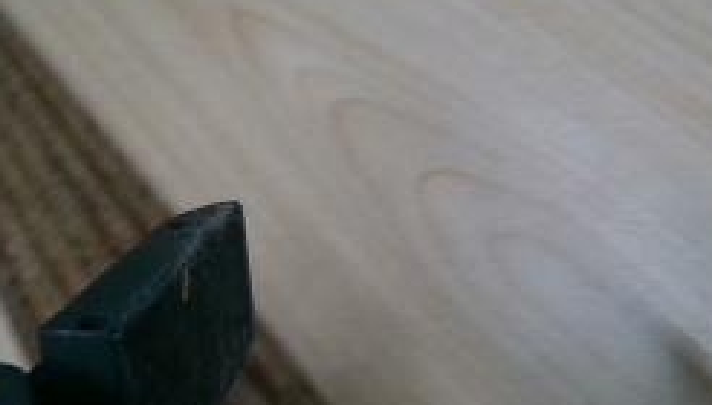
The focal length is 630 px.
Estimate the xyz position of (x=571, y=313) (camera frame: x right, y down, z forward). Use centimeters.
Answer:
(4.0, 2.1, 11.2)

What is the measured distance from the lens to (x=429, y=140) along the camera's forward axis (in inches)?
5.47

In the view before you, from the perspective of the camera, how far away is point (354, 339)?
0.12 metres

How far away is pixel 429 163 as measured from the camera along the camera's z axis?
13.6cm

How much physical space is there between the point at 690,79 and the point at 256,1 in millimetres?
112

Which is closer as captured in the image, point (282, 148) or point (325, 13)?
point (282, 148)

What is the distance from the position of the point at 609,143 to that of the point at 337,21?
76mm

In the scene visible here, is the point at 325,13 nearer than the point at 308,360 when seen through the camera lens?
No

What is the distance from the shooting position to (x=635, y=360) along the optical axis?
10.5 cm

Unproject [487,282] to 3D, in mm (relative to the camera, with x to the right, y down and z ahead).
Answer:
(25, 15, 119)

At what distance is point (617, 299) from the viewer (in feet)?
0.36

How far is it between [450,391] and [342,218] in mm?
43

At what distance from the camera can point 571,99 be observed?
136 millimetres

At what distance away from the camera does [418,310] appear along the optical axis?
0.12 meters

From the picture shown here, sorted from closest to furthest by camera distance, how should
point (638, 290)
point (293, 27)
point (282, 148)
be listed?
point (638, 290)
point (282, 148)
point (293, 27)

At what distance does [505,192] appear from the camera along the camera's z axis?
128mm

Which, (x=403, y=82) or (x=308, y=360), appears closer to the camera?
(x=308, y=360)

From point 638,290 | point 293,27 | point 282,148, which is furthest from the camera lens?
point 293,27

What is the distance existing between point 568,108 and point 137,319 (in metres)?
0.10

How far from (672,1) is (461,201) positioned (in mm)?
74

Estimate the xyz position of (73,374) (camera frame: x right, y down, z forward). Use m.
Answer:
(-0.028, 0.017, 0.067)

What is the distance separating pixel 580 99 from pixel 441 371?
68mm

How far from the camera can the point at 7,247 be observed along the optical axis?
0.15 meters
